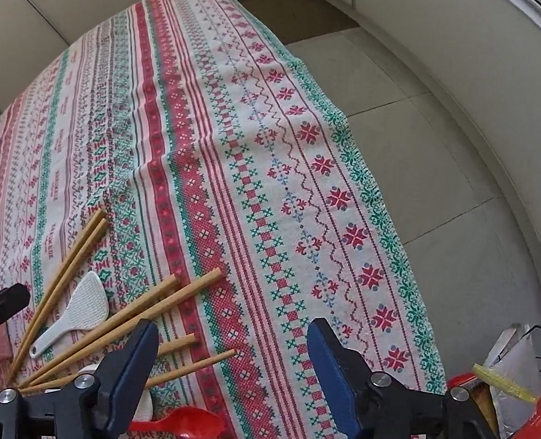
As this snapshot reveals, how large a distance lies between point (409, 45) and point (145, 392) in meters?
0.781

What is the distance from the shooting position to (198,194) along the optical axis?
0.701ft

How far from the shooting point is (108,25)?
35.8 cm

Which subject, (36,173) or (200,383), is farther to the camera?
(36,173)

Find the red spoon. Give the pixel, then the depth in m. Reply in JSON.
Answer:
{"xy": [192, 423], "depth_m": 0.155}

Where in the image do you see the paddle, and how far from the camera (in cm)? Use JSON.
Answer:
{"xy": [80, 309], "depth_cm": 19.6}

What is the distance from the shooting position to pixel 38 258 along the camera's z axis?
220 mm

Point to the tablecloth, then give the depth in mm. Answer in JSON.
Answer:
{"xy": [243, 169], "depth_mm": 215}

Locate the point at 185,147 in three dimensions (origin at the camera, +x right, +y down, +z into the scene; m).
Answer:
(-0.068, -0.060, 0.222)

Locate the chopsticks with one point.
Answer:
[132, 318]

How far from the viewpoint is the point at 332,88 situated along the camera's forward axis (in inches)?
25.01

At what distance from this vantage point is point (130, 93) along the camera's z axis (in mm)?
274

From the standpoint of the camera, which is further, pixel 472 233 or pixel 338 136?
pixel 472 233

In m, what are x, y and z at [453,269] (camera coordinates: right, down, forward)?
(0.359, 0.085, 0.467)

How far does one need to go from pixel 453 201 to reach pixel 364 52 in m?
0.464

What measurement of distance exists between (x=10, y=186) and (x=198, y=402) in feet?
1.244

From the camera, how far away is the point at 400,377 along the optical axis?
0.499ft

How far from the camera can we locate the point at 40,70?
67.0 centimetres

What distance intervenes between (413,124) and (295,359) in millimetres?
602

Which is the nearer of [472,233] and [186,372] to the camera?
[186,372]

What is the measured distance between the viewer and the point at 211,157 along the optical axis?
0.724 ft
